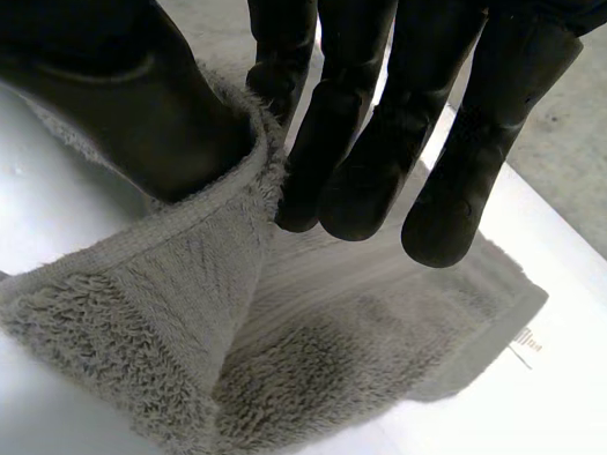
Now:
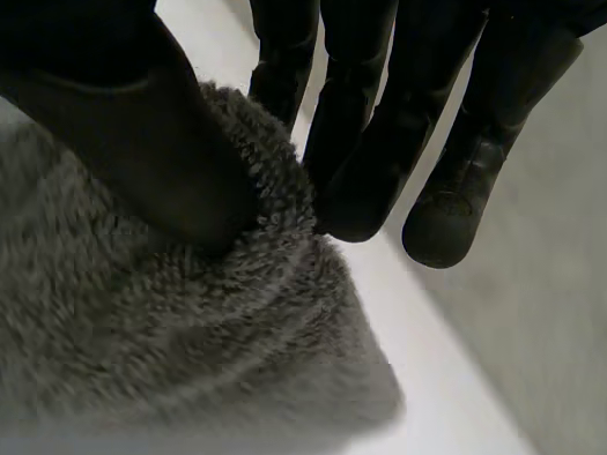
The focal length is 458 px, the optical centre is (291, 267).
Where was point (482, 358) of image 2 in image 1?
[555, 196]
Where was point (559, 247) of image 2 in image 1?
out of view
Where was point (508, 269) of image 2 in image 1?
[570, 99]
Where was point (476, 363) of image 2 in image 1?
[550, 202]
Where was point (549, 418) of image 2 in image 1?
out of view
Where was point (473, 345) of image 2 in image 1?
[544, 186]
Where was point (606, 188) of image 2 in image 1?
out of view
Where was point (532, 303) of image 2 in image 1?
[601, 127]
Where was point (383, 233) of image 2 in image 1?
hidden
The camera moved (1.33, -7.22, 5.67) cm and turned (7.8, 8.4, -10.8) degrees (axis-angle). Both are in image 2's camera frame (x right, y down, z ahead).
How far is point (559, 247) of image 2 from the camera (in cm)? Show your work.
In image 1: out of view, so can't triangulate
Depth ≈ 55.4 cm
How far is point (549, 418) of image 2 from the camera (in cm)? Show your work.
In image 1: out of view, so can't triangulate
Depth ≈ 56.7 cm
